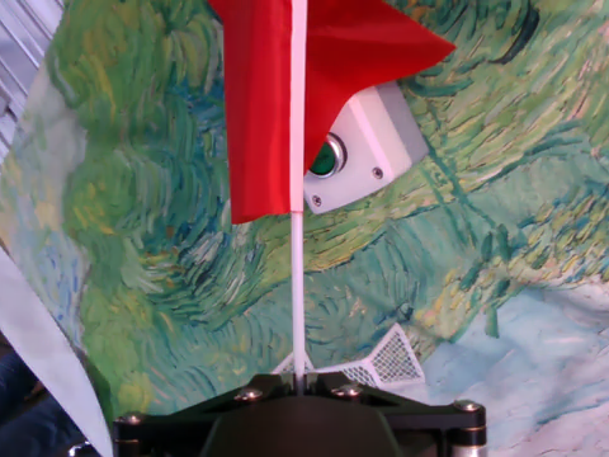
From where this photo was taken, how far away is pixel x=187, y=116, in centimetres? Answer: The camera is 52.0 cm from pixel x=187, y=116.
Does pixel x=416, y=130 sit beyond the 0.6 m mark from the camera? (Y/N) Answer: N
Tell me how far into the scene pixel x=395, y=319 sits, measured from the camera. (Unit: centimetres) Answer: That's 48.8 cm.
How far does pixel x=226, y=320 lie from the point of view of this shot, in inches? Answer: 23.2 in or so.
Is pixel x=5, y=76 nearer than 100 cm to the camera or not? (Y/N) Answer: Y
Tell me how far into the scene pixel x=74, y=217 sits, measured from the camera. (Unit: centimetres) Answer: Depth: 65.0 cm.
